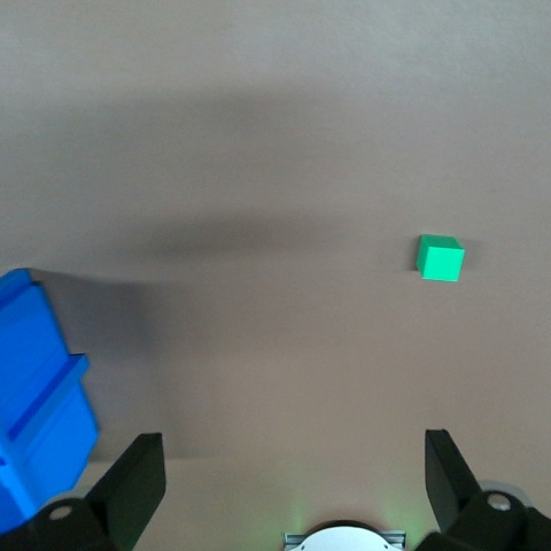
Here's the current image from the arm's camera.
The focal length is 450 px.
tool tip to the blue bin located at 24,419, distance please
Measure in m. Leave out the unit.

0.390

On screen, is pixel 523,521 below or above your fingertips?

below

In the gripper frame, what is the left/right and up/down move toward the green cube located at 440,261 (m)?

right 0.126, up 0.044

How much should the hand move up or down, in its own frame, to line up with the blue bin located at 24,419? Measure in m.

down 0.108

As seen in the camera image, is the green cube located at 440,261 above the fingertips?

yes

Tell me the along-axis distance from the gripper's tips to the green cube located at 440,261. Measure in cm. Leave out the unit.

27.4

